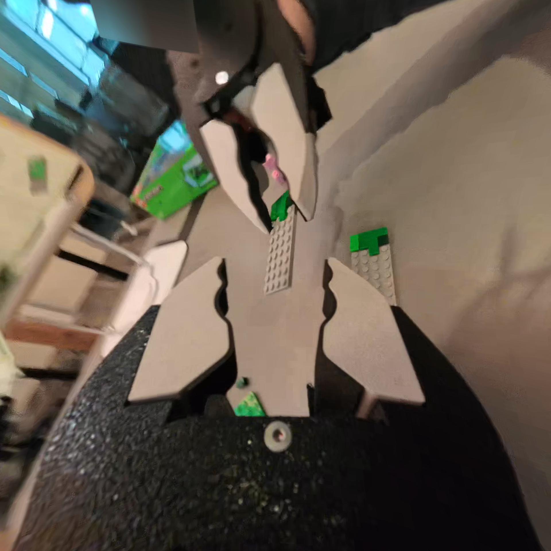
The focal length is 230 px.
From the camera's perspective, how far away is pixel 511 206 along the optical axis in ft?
0.518

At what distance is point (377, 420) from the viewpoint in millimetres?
61

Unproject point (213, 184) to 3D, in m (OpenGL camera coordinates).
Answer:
(-0.120, 0.175, -0.446)

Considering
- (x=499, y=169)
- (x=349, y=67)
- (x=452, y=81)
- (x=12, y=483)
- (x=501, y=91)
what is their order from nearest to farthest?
(x=499, y=169) → (x=501, y=91) → (x=452, y=81) → (x=349, y=67) → (x=12, y=483)

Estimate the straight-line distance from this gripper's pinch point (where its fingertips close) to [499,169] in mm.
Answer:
182

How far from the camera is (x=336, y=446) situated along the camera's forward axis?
48 millimetres

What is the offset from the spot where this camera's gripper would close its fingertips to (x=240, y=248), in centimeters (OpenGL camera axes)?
(-4.9, 2.9, -17.8)

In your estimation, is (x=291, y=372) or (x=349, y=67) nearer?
(x=291, y=372)

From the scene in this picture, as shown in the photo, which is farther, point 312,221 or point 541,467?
point 312,221

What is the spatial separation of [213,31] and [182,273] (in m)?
0.313

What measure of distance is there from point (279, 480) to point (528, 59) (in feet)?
1.094

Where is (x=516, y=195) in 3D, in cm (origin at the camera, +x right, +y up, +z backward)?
(16.5, 5.4, -15.8)

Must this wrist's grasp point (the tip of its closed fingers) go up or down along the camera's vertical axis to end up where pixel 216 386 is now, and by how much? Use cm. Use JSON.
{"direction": "down", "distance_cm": 4.3}

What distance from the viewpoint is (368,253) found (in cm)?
20.3

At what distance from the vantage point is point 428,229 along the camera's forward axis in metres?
0.184

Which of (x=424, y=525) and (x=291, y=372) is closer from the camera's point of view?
(x=424, y=525)

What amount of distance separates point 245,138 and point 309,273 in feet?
0.431

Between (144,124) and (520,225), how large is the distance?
3814 millimetres

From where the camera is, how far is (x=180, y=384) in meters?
0.063

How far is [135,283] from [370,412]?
51.7cm

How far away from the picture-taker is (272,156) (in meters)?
0.329

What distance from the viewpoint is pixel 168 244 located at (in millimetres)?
473

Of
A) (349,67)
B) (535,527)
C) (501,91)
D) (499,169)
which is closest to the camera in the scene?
(535,527)

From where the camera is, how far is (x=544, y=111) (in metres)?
0.168

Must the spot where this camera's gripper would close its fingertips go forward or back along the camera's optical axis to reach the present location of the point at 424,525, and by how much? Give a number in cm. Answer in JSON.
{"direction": "back", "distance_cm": 10.5}

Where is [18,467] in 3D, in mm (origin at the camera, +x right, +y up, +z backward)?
(-2239, -1670, -2012)

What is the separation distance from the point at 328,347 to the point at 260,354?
168 mm
